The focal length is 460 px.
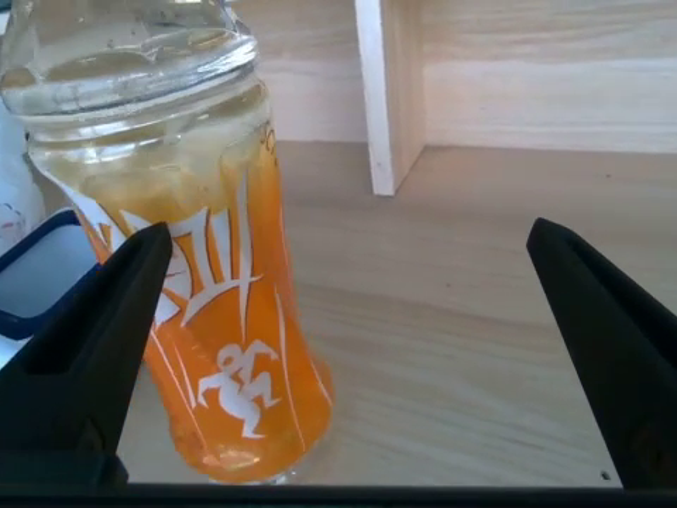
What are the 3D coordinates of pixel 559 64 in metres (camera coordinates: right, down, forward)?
(0.175, -0.150, 0.371)

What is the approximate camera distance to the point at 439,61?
407 millimetres

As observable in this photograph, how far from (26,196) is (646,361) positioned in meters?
0.448

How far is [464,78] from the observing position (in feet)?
1.333

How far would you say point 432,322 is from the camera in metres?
0.256

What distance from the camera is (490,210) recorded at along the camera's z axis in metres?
0.340

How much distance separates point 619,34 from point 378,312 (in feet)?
0.908

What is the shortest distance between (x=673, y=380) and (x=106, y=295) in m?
0.103

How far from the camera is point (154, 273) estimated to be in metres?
0.108

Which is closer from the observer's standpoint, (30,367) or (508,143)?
(30,367)

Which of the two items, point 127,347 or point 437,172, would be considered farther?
point 437,172

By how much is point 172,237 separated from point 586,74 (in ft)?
1.213

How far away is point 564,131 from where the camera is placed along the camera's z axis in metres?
0.397

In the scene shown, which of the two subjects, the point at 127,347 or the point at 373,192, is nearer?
the point at 127,347

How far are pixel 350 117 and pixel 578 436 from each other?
337 millimetres

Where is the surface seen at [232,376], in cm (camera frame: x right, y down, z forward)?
(-3.4, 4.0, 14.8)

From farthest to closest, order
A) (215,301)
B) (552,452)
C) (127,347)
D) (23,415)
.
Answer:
(552,452), (215,301), (127,347), (23,415)

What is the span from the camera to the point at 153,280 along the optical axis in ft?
0.350

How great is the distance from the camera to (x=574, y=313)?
0.336 ft

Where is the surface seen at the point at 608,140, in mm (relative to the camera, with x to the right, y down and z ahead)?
(222, -93, 386)

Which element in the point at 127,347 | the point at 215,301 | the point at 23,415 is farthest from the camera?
the point at 215,301

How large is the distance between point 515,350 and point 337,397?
0.299 ft

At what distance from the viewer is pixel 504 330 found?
0.245 m
